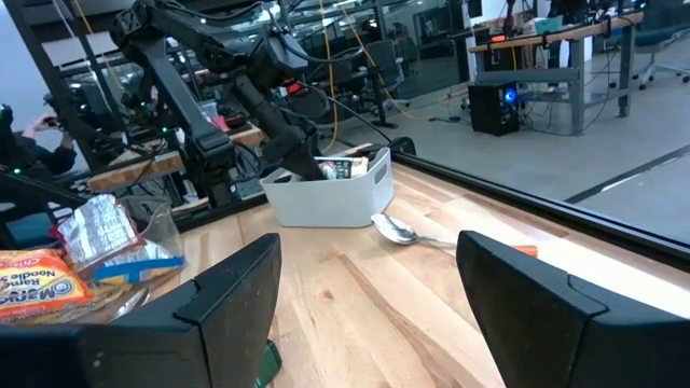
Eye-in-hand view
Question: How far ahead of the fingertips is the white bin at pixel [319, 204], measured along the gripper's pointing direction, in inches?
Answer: Something like 15.3 in.

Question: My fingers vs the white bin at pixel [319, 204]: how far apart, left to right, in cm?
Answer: Best guess: 4.7 cm left.

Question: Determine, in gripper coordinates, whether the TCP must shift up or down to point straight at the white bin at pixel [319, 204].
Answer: It's down.

